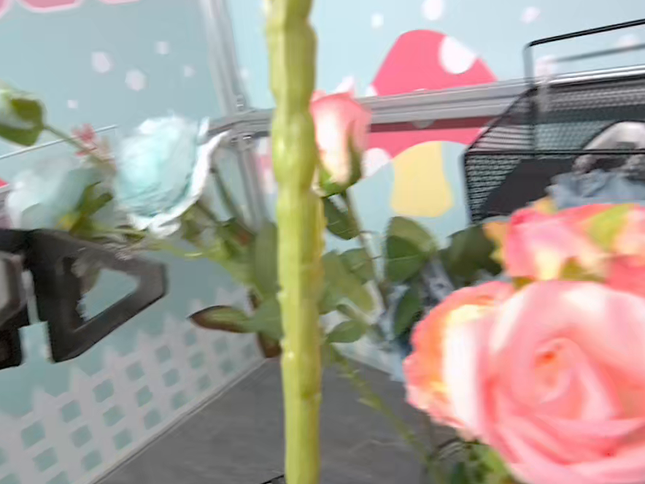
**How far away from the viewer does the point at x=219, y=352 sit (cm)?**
About 97.7 cm from the camera.

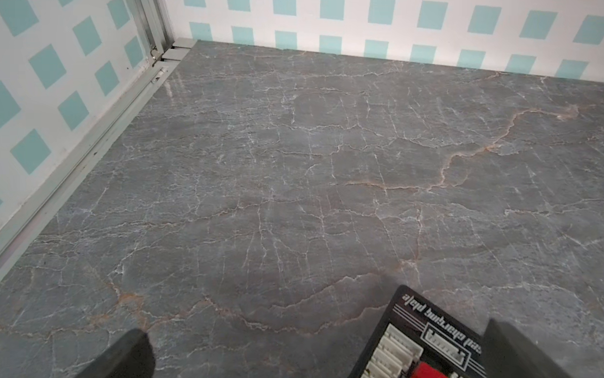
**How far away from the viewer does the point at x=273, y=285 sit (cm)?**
About 22.2 cm from the camera.

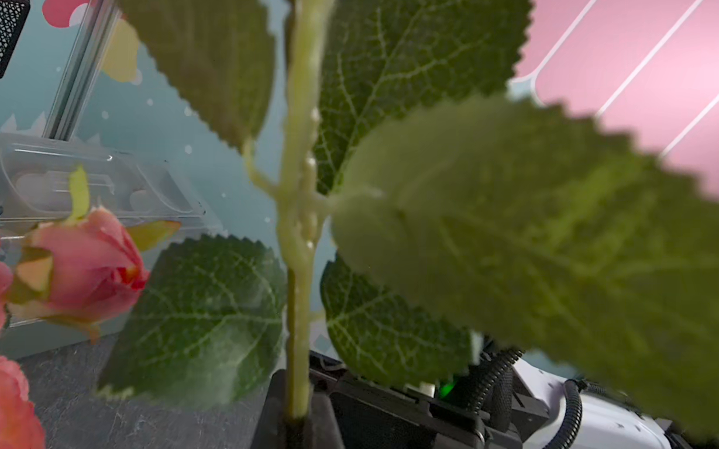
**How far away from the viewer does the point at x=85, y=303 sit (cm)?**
About 7.8 cm from the camera.

